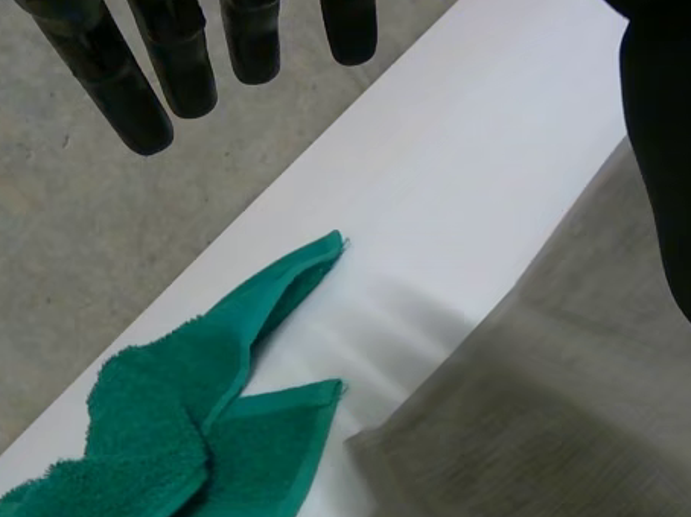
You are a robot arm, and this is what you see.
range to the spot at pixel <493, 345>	10.1 inches.
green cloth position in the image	<169, 497>
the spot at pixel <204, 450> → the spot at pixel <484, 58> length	14.0 inches.
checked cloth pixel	No checked cloth in view.
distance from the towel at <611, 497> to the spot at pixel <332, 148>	16.4 inches.
